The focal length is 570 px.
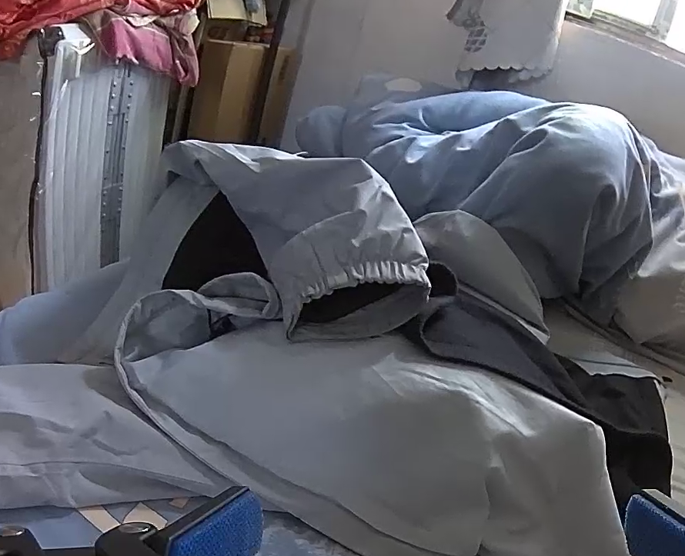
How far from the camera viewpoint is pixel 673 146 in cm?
112.5

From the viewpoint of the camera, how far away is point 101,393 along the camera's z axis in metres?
0.424

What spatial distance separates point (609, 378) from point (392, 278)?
363mm

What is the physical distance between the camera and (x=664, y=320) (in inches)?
29.11

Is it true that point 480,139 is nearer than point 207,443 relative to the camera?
No

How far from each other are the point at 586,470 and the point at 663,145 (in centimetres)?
100.9

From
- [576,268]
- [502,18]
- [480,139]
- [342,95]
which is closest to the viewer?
[576,268]

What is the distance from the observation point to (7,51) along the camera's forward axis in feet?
2.581

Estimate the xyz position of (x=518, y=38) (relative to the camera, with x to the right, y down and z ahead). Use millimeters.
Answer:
(350, -524, 1119)

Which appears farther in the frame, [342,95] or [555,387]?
[342,95]

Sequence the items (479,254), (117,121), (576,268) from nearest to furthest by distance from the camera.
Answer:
(479,254), (576,268), (117,121)

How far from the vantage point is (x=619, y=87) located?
1151 millimetres

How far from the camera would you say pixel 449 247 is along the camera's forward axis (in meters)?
0.695

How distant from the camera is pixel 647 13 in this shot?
1153 millimetres

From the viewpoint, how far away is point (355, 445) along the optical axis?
41.1cm

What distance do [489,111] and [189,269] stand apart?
69.2 cm

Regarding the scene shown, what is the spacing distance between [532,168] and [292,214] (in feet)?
1.106

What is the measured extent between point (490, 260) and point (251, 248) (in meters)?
0.288

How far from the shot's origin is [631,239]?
739mm

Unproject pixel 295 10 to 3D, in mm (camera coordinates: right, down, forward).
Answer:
(-149, -716, 1424)

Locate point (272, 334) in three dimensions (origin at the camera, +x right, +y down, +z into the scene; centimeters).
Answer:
(-5.8, 4.5, 46.7)

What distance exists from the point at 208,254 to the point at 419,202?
0.421 m

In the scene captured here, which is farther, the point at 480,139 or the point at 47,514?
the point at 480,139
